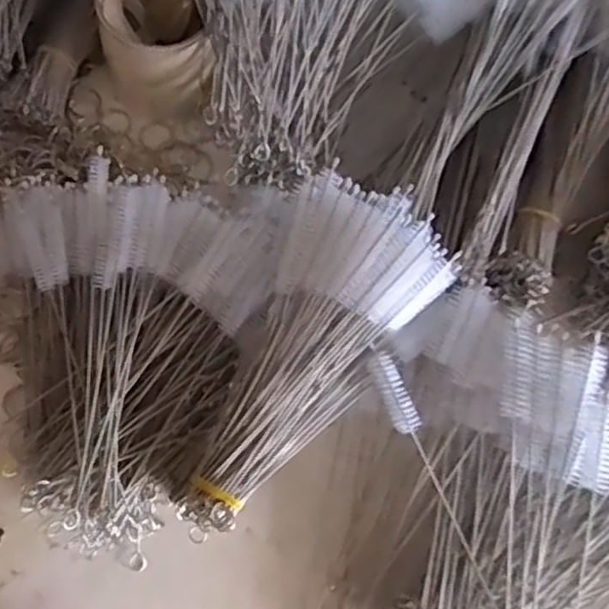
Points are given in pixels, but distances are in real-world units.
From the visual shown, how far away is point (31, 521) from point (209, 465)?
129 mm

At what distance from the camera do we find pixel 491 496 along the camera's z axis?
42.7 cm

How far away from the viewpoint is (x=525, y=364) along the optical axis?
1.329ft

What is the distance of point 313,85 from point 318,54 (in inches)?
0.84

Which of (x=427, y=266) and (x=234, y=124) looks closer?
(x=427, y=266)

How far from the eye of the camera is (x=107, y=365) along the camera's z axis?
391mm

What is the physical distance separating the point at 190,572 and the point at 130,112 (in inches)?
12.79

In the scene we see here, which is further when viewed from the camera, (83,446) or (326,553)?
(326,553)

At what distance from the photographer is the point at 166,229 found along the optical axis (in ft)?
1.32

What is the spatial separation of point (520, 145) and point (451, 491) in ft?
0.74

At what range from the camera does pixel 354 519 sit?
0.43 m

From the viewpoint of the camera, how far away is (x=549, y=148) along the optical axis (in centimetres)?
47.3

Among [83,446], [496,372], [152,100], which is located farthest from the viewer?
[152,100]

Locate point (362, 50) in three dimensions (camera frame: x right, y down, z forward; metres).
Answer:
(0.036, -0.174, 0.480)

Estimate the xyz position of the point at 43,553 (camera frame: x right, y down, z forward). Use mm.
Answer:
(-161, 154, 395)

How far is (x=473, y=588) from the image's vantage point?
42.1 cm

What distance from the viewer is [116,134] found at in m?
0.48

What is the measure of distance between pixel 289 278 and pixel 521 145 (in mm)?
205

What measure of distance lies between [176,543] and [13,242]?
218 millimetres

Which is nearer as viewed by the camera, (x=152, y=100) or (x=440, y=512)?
(x=440, y=512)

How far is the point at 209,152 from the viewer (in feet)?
1.63

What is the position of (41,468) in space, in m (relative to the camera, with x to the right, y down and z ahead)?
(-0.157, 0.098, 0.381)

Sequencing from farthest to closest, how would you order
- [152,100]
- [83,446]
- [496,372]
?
[152,100] → [496,372] → [83,446]
